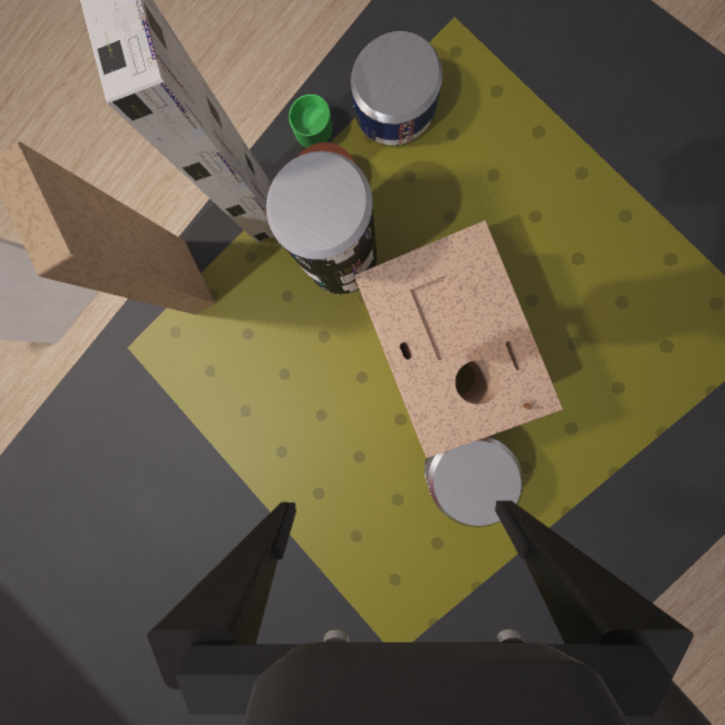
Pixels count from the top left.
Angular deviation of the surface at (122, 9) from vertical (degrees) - 90 degrees
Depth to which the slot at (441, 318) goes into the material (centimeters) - 0.4 centimetres
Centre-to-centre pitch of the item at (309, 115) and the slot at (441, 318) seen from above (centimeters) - 24.7 centimetres
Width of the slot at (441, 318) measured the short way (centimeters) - 3.0 centimetres
